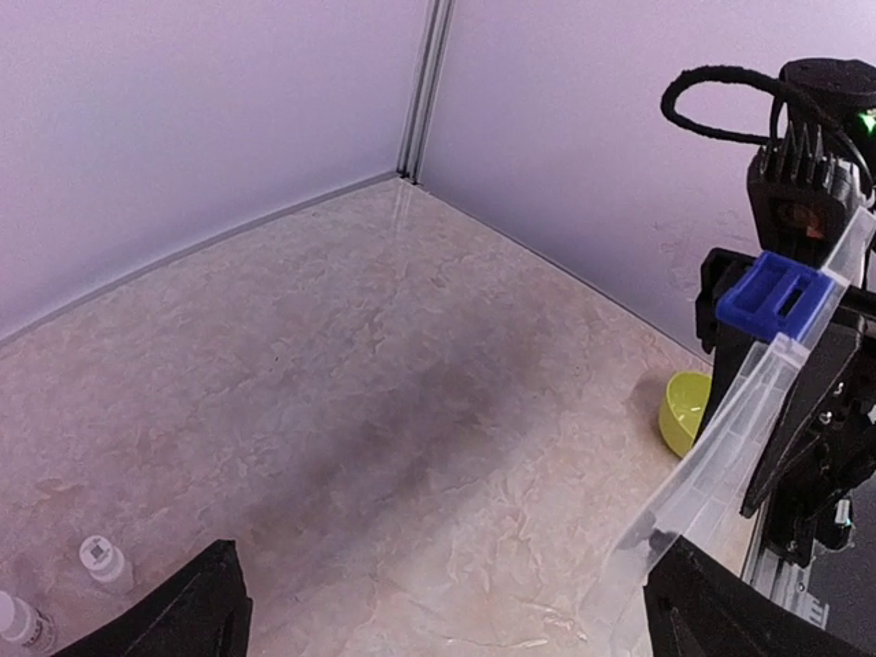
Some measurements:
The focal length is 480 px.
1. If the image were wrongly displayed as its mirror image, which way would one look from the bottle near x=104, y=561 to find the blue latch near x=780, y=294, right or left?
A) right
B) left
B
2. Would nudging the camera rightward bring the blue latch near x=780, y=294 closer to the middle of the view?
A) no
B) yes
B
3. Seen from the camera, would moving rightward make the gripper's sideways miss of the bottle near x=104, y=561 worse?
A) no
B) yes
B
